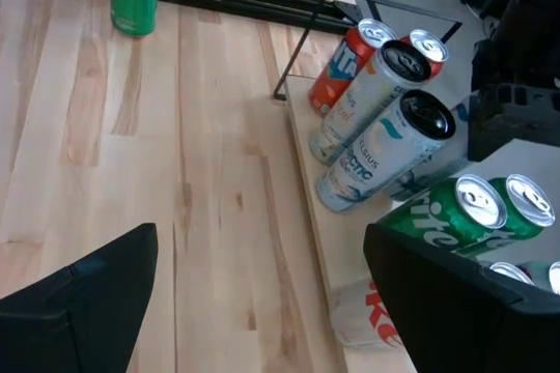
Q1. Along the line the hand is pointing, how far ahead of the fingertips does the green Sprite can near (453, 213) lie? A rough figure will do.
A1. 173 millimetres

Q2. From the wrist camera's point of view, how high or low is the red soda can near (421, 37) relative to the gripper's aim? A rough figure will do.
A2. 80 millimetres up

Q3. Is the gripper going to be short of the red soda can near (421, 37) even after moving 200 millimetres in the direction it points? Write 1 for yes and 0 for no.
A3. 1

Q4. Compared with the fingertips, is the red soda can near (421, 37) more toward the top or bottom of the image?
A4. top

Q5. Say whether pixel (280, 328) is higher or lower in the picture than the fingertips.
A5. lower

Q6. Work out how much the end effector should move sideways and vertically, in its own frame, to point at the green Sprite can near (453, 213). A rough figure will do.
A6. 180 millimetres right / 73 millimetres down

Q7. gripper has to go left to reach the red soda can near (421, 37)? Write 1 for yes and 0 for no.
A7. 0

